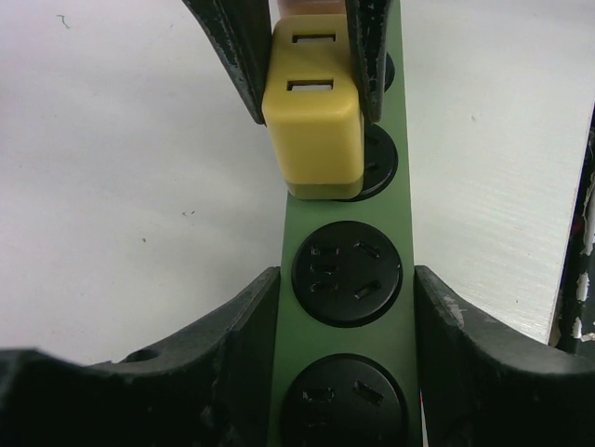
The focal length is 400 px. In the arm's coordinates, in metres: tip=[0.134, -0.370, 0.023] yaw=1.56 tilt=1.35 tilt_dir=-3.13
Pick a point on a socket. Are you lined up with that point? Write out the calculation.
Socket: at (346, 278)
Spot straight below the gripper: (348, 274)
Error right in the image ≈ 0.001 m
Error up in the image ≈ -0.007 m
Image right, in the arm's axes = (cos(yaw), sin(yaw)) = (cos(1.56), sin(1.56)) = (0.011, 1.000)
Image up, in the arm's axes = (-sin(yaw), cos(yaw)) = (-1.000, 0.011)
Move = error right × image right + error up × image up = 0.001 × (0.011, 1.000) + (-0.007) × (-1.000, 0.011) = (0.007, 0.001) m
New position = tip + move = (0.134, -0.370) + (0.007, 0.001) = (0.141, -0.369) m
Distance to move = √(0.007² + 0.001²) = 0.007 m
Lined up (within 0.02 m)? 0.007 < 0.02, so yes
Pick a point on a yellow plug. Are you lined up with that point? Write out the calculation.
Yellow plug: at (310, 100)
Spot straight below the gripper: (348, 274)
Error right in the image ≈ -0.002 m
Error up in the image ≈ 0.025 m
Image right, in the arm's axes = (cos(yaw), sin(yaw)) = (cos(1.56), sin(1.56)) = (0.011, 1.000)
Image up, in the arm's axes = (-sin(yaw), cos(yaw)) = (-1.000, 0.011)
Move = error right × image right + error up × image up = -0.002 × (0.011, 1.000) + 0.025 × (-1.000, 0.011) = (-0.025, -0.002) m
New position = tip + move = (0.134, -0.370) + (-0.025, -0.002) = (0.109, -0.372) m
Distance to move = √((-0.025)² + (-0.002)²) = 0.025 m
Lined up (within 0.02 m)? 0.025 ≥ 0.02, so no
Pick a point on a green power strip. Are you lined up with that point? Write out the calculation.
Green power strip: at (310, 340)
Spot straight below the gripper: (348, 274)
Error right in the image ≈ -0.010 m
Error up in the image ≈ -0.026 m
Image right, in the arm's axes = (cos(yaw), sin(yaw)) = (cos(1.56), sin(1.56)) = (0.011, 1.000)
Image up, in the arm's axes = (-sin(yaw), cos(yaw)) = (-1.000, 0.011)
Move = error right × image right + error up × image up = -0.010 × (0.011, 1.000) + (-0.026) × (-1.000, 0.011) = (0.026, -0.010) m
New position = tip + move = (0.134, -0.370) + (0.026, -0.010) = (0.160, -0.380) m
Distance to move = √(0.026² + (-0.010)²) = 0.028 m
Lined up (within 0.02 m)? 0.028 ≥ 0.02, so no
